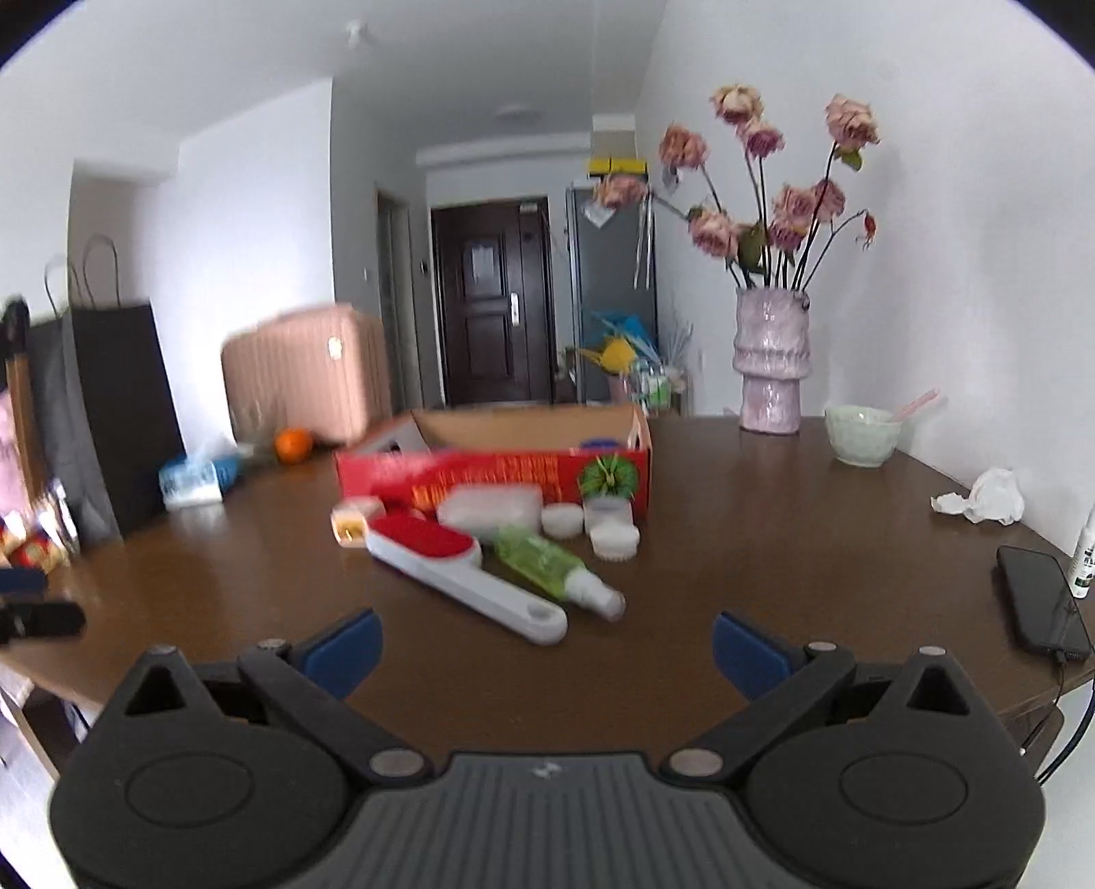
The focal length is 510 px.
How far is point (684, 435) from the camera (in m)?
0.76
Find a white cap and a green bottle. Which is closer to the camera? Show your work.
White cap: pixel (587, 591), depth ≈ 32.3 cm
Green bottle: pixel (534, 556), depth ≈ 36.2 cm
Compare the depths: 32.3 < 36.2
Answer: white cap
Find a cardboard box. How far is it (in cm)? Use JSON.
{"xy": [393, 458], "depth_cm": 48.1}
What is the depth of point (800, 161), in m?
0.83
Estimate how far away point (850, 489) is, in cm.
51.4
